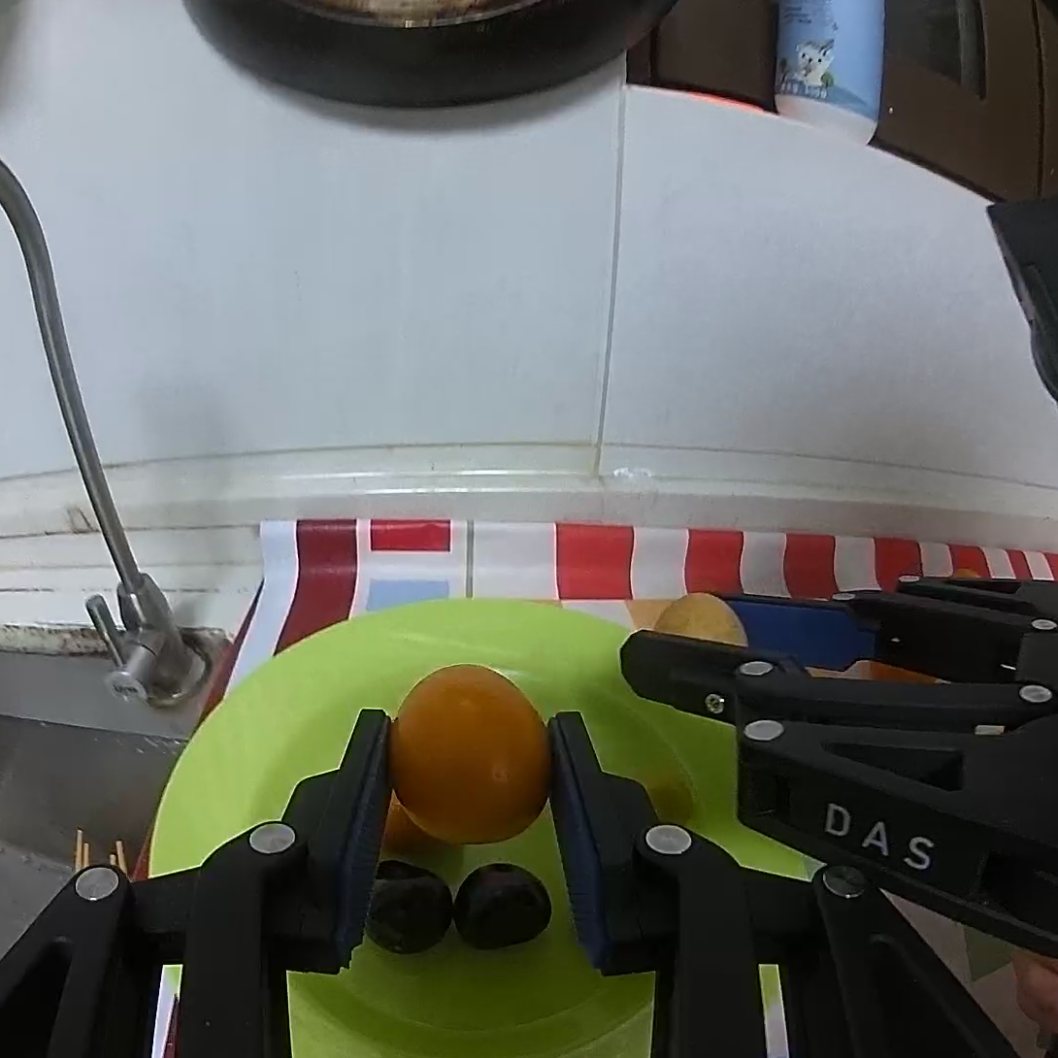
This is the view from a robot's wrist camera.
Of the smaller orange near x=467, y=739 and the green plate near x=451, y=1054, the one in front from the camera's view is the smaller orange.
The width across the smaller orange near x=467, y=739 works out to 2.9 cm.
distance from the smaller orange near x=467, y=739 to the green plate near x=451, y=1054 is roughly 11.0 cm
